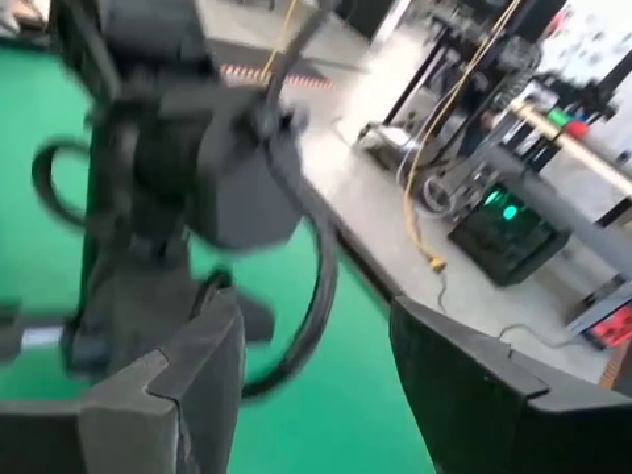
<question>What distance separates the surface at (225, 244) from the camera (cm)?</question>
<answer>18.3cm</answer>
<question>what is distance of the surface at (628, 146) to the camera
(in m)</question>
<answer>3.381m</answer>
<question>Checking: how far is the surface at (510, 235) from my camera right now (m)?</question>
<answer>2.668m</answer>
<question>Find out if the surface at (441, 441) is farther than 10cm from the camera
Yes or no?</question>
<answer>No</answer>
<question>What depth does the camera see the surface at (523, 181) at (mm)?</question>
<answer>2615mm</answer>
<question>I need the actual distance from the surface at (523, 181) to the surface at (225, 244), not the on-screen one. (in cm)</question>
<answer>276.0cm</answer>
